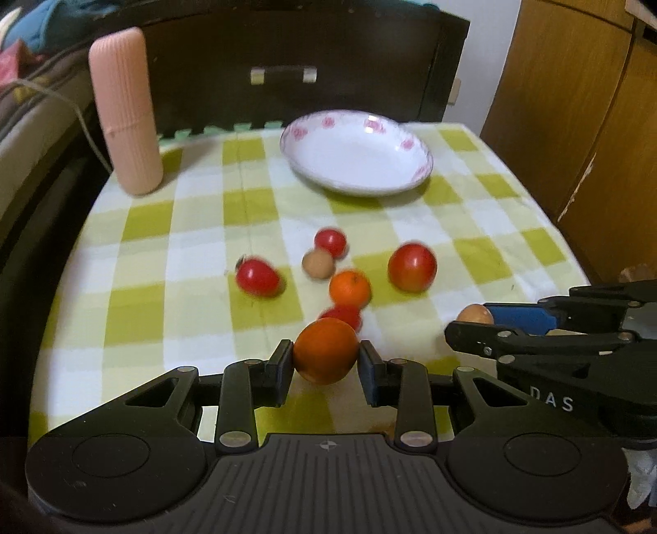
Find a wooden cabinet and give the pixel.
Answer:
[575,103]

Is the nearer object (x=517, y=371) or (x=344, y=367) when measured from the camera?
(x=517, y=371)

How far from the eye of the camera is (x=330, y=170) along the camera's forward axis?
344 millimetres

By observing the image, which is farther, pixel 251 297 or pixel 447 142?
pixel 447 142

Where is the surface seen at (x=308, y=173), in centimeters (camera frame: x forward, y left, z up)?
(29.7, 2.0, 10.5)

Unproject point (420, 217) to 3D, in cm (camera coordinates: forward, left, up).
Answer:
(32.2, -10.1, 6.6)

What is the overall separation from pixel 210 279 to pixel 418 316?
17.9 centimetres

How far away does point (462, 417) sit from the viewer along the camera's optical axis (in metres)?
0.075

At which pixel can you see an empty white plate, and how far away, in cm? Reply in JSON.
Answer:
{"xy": [357, 164], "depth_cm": 35.9}

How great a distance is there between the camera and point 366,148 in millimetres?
382

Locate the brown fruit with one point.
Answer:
(475, 315)

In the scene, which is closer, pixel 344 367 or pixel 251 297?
pixel 344 367

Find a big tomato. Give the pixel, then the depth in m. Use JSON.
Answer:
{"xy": [412, 267], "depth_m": 0.239}

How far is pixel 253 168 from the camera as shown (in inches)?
13.59

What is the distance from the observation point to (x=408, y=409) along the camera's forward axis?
0.073m

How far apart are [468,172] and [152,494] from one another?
0.462 metres

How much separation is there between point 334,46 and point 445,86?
7.68 inches

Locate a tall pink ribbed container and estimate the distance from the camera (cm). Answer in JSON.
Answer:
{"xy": [125, 111], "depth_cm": 21.4}

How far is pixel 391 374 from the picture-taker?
0.353 ft

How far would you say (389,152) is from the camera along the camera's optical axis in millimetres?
379

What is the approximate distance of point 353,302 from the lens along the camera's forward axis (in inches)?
9.05

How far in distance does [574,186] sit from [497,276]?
0.601 metres
